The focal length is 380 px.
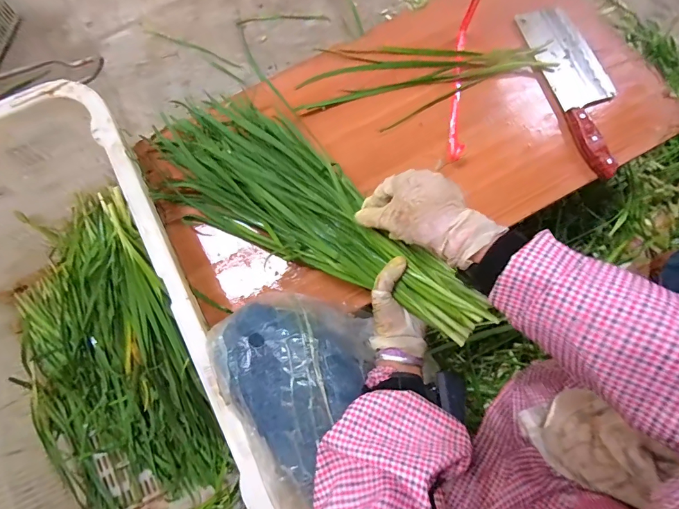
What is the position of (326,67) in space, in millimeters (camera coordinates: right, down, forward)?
(-21, -293, 601)

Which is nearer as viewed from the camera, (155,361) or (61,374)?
(155,361)

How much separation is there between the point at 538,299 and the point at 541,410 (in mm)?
234

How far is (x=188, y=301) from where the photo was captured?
42.9 centimetres

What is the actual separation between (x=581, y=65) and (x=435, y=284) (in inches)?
17.43

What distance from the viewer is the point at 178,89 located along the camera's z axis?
92.1 centimetres

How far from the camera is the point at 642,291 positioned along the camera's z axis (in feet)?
0.932

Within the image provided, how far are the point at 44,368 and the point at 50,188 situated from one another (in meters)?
0.344

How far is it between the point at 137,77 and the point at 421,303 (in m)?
0.885

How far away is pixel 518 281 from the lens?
0.321m

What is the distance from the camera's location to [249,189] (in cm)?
50.4

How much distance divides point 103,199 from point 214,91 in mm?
417

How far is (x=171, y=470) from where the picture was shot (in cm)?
68.6

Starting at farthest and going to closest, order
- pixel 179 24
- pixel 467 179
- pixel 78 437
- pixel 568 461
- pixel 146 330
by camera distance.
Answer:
pixel 179 24, pixel 78 437, pixel 146 330, pixel 467 179, pixel 568 461

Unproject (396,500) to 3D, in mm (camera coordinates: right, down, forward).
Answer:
(46, 200, 311)

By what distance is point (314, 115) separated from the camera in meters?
0.580

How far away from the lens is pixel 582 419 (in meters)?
0.429

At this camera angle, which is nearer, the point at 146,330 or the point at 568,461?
the point at 568,461

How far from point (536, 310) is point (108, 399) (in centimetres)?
70.4

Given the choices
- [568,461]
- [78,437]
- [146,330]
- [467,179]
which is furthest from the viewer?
[78,437]

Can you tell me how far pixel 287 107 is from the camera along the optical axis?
58.0 centimetres

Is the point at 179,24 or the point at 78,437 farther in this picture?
the point at 179,24

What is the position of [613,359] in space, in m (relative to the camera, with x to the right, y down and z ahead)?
(0.201, 0.077, 0.280)
